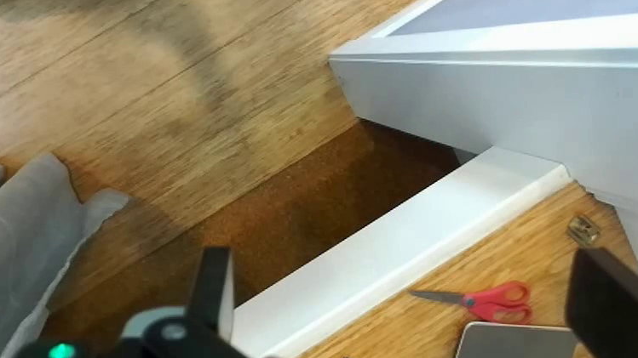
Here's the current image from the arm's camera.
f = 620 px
What's the depth of the scissors at pixel (479, 299) in this frame? No need to be exact. Say it as you would aloud. Answer: Six hundred sixteen millimetres
depth of the spot at (169, 32)
No need to be exact. Say it as you would aloud. Answer: One thousand two hundred two millimetres
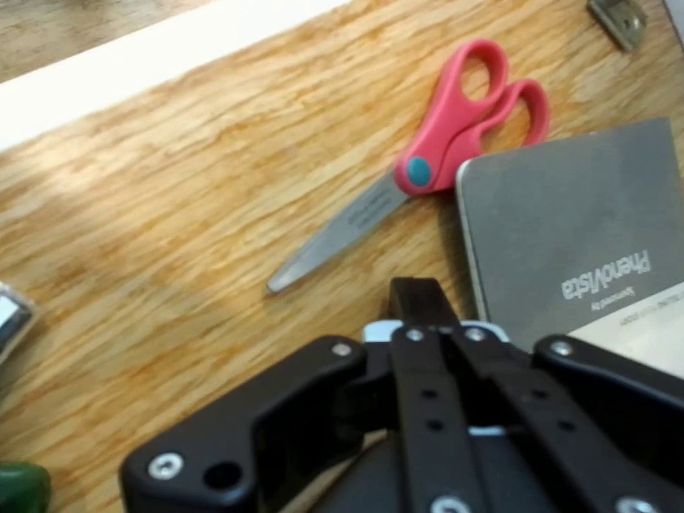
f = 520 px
What's the depth of the dark grey notebook at pixel (574, 214) in this frame? No need to be exact. Say it as you would aloud. Answer: Two hundred five millimetres
depth of the small metal bracket at pixel (623, 23)
No need to be exact. Say it as you would aloud. Answer: Two hundred thirty-eight millimetres
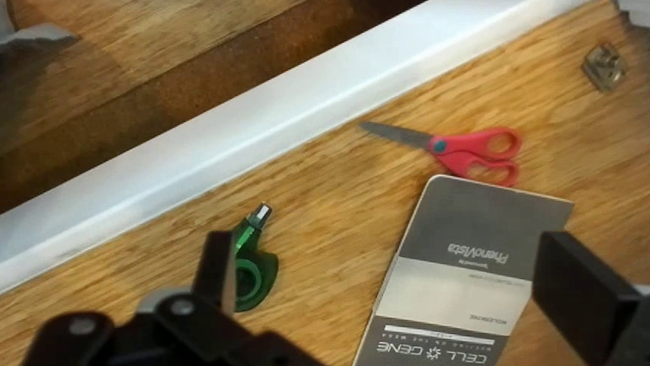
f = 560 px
What's the depth of the counter at pixel (323, 217) in this frame? No need to be exact. Say it as you would aloud. Answer: Four hundred fourteen millimetres
depth of the scissors at pixel (456, 148)
No need to be exact. Say it as you would aloud. Answer: Four hundred eleven millimetres
